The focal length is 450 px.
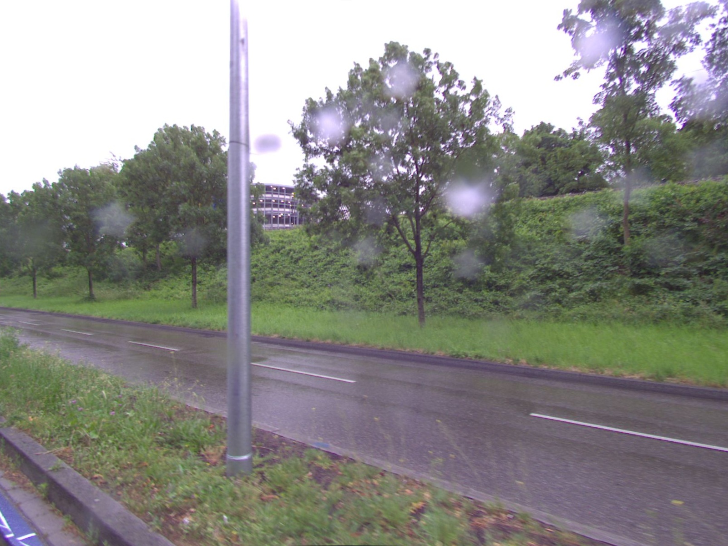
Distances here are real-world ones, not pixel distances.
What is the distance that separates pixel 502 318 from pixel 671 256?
21.8 ft

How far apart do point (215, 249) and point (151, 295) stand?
1447 cm

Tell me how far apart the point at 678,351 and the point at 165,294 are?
30813mm

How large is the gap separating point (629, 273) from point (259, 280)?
21.4 meters

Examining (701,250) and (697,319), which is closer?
(697,319)

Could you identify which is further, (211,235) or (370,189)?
(211,235)

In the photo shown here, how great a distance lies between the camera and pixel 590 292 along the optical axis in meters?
16.5

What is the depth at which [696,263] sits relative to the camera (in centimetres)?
1599

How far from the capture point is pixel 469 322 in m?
15.3

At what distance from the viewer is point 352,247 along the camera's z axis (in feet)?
44.4

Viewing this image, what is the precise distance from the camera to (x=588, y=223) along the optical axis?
67.8ft

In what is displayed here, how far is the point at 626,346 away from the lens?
9.93 metres

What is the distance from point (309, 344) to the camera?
507 inches

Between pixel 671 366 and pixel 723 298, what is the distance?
24.6 feet

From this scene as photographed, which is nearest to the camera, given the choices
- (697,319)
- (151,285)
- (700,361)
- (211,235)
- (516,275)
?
(700,361)

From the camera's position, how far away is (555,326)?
12.6 m

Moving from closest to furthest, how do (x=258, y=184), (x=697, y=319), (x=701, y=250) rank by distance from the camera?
(x=697, y=319) → (x=701, y=250) → (x=258, y=184)

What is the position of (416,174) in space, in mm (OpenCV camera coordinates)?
(1562, -2896, 13778)

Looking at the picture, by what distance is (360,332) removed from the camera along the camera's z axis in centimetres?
1312

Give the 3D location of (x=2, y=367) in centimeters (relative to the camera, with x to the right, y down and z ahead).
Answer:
(-502, 128, 613)

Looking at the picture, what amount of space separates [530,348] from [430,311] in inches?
324

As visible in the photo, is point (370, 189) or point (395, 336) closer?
point (395, 336)

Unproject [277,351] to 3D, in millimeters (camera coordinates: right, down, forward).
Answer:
(-2775, 2435, 14372)
